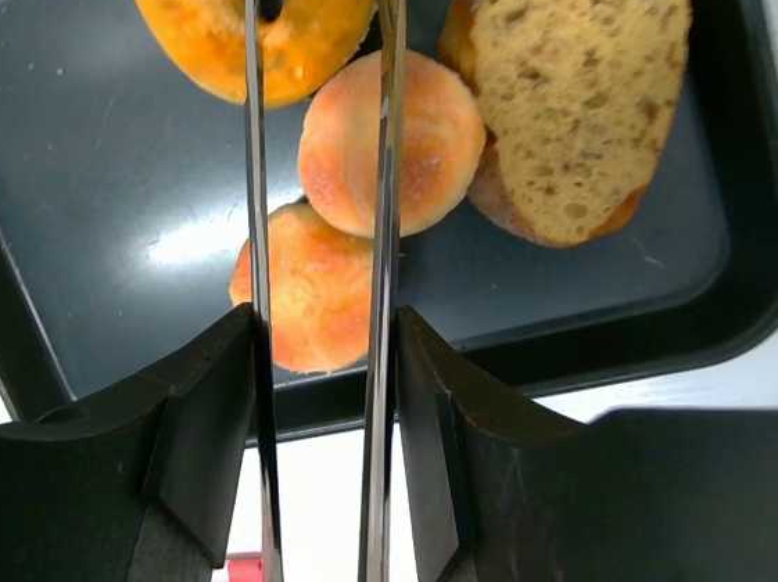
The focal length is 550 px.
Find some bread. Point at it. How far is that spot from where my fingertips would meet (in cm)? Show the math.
Where the fingertips would meet: at (325, 315), depth: about 14.9 cm
Bread: at (566, 31), depth: about 17.8 cm
Forward = object depth - fingertip depth = 17.8 - 14.9 = 2.9 cm
Right of the fingertips: about 7.8 cm
Down from the fingertips: about -9.0 cm
Distance = sqrt(forward^2 + right^2 + down^2) = sqrt(2.9^2 + 7.8^2 + (-9.0)^2) = 12.3 cm
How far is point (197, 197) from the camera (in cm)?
24.5
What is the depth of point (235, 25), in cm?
17.6
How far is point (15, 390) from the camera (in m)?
0.272
